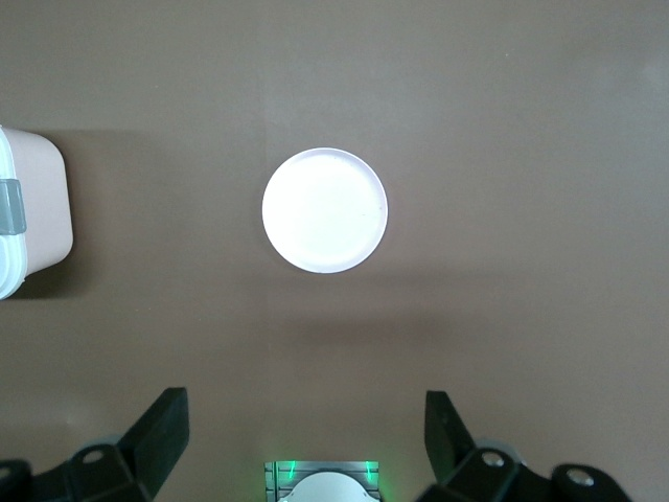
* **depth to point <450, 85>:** 58.1 centimetres.
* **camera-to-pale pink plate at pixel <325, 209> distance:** 61.4 centimetres.
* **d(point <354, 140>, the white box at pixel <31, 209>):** 43.9 centimetres.
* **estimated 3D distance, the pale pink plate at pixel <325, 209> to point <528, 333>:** 37.9 centimetres.
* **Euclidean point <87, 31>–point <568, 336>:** 86.3 centimetres.
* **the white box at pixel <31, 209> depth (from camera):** 51.1 centimetres.
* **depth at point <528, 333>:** 64.5 centimetres.
